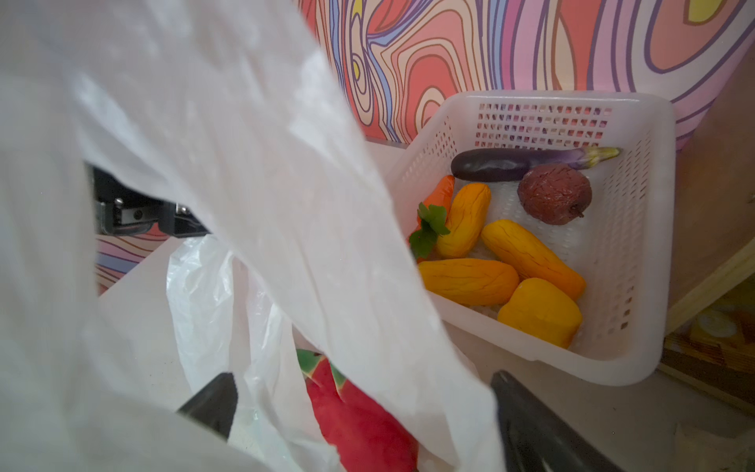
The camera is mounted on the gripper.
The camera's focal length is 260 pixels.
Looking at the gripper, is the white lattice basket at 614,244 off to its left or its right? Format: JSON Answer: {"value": "right"}
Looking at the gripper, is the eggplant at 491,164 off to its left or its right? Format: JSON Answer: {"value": "right"}
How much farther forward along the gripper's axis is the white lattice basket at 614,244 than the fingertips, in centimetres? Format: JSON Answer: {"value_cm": 16.7}
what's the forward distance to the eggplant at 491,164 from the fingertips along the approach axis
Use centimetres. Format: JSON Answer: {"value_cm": 34.2}
